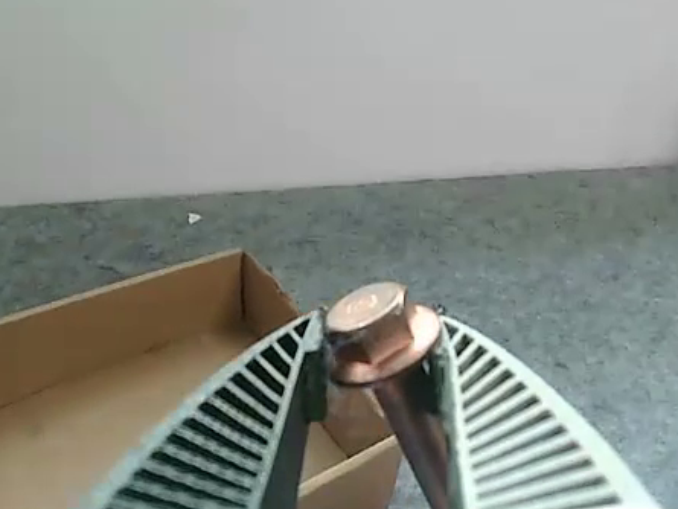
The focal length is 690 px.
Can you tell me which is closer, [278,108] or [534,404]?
[534,404]

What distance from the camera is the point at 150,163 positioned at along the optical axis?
503 mm

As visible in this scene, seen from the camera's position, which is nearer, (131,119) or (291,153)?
(131,119)

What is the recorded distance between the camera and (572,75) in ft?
1.83

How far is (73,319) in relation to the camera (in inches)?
13.67

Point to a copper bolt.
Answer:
(367, 317)

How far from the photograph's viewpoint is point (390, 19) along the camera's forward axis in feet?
1.59

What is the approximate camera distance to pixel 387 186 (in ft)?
1.84

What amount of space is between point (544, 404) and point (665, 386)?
0.35 m

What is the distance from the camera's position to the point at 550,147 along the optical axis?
1.956 ft

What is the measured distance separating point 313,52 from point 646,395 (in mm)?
314

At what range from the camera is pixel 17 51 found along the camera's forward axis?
43.4cm

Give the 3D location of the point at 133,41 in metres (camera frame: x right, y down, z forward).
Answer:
(-0.132, -0.137, 0.449)

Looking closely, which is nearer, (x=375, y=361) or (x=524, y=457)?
(x=524, y=457)

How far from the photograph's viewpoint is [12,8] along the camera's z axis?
419mm

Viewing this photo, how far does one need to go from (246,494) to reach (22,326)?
0.28 metres

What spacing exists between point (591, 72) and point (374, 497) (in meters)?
0.41

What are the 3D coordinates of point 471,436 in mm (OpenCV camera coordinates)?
(19, 25, 96)
